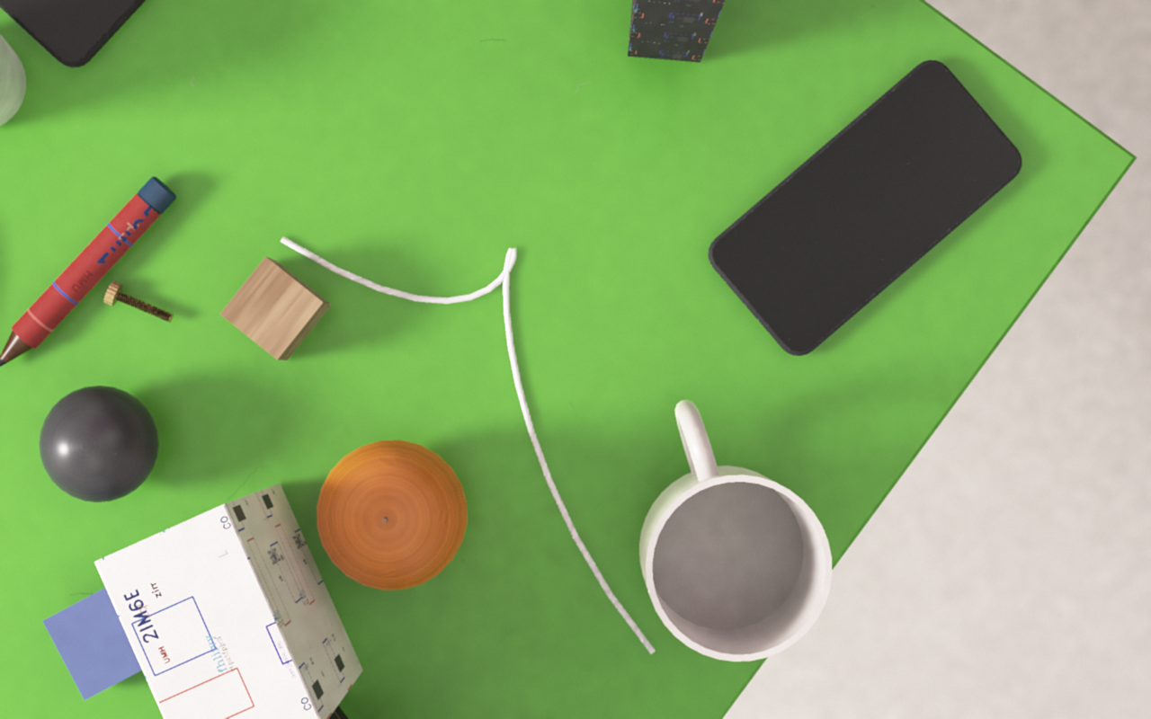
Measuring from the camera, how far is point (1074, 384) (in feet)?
5.946

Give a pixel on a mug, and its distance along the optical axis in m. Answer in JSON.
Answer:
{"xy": [732, 556], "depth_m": 1.047}

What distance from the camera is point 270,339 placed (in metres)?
1.016

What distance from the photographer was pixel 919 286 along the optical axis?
1.052 m

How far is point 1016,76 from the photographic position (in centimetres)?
105.2

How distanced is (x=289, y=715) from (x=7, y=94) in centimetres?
33.9

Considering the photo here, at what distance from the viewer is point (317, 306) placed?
1.016 m

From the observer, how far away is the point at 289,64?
1.052 m

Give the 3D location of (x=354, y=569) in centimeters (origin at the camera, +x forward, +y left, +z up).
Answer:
(99.6, 10.4, -9.9)

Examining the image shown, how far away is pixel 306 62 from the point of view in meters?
1.052

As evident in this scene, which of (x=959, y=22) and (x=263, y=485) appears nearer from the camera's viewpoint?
(x=263, y=485)

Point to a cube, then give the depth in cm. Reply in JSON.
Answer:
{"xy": [275, 309], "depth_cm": 101.6}

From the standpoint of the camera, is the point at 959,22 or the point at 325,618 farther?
the point at 959,22

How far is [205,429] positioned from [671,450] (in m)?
0.233

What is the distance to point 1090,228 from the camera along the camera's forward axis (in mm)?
1813

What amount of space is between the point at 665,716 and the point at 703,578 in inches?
2.83

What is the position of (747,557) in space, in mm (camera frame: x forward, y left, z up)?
(1047, -86, -98)

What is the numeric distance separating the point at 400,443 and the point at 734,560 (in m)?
0.177
